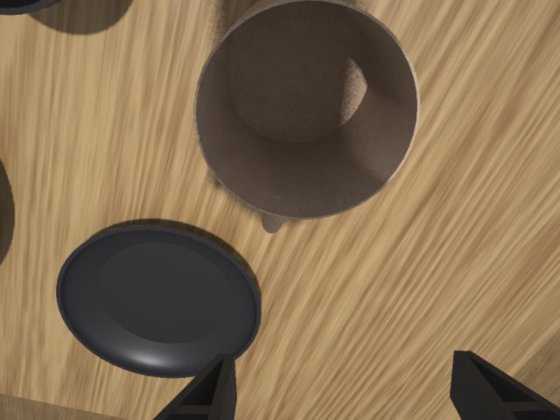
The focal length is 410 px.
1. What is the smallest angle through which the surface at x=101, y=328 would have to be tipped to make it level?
29°.
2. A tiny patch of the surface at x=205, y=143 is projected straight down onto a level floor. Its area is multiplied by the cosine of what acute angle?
89°.
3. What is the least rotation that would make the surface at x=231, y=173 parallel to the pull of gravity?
0°.
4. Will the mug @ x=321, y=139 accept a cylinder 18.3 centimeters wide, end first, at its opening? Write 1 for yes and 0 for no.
0
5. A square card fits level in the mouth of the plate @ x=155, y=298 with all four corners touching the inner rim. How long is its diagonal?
16.4 centimeters.
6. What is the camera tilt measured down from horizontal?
60°.
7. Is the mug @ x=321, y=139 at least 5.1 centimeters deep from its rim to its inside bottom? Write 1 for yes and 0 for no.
1
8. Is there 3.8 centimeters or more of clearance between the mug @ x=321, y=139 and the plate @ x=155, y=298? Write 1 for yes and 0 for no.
1
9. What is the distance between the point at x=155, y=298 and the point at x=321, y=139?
20.5 centimeters.
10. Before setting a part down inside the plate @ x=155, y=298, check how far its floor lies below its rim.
1.8 centimeters.
